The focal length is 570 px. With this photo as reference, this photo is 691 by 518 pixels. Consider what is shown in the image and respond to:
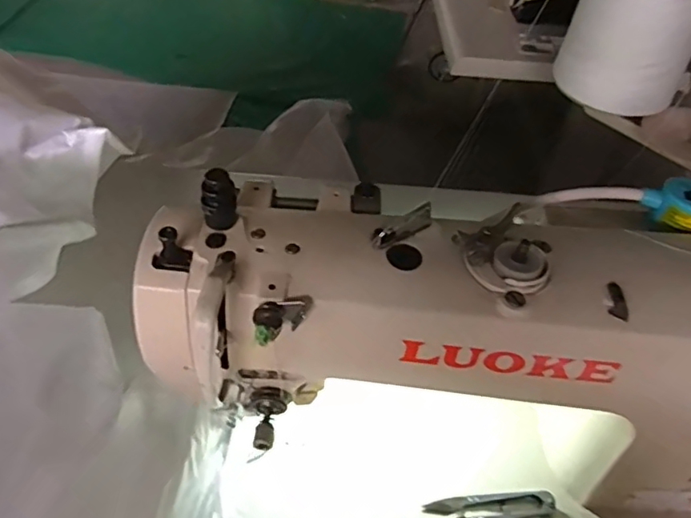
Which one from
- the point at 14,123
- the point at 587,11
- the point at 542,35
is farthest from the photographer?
the point at 542,35

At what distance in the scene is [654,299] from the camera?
0.323 metres

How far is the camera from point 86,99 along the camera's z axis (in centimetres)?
202.7

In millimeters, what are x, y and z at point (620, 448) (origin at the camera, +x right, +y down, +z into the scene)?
(191, 131, 396)

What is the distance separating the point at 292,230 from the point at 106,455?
0.715 ft

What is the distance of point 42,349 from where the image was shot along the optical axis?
456 mm

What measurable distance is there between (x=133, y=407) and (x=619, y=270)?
0.354 meters

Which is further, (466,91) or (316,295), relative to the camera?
(466,91)

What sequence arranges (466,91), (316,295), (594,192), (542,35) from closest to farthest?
1. (316,295)
2. (594,192)
3. (542,35)
4. (466,91)

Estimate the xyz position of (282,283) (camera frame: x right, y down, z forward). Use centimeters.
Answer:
(-3.4, 1.3, 31.5)

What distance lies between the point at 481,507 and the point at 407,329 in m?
0.218

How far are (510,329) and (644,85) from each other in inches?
20.09

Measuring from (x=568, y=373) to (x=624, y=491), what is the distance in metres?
0.179

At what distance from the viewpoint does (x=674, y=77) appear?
0.653 meters

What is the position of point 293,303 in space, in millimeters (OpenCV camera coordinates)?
(-27, 23, 310)

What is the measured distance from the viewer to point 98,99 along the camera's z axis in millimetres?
2042

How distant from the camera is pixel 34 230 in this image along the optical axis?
38.4 cm

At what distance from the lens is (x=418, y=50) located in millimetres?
2262

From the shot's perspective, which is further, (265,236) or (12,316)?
(12,316)

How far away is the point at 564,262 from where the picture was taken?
1.106 feet

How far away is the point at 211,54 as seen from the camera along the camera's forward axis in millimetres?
2599

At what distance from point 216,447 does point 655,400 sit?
1.060 feet

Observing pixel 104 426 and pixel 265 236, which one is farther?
pixel 104 426
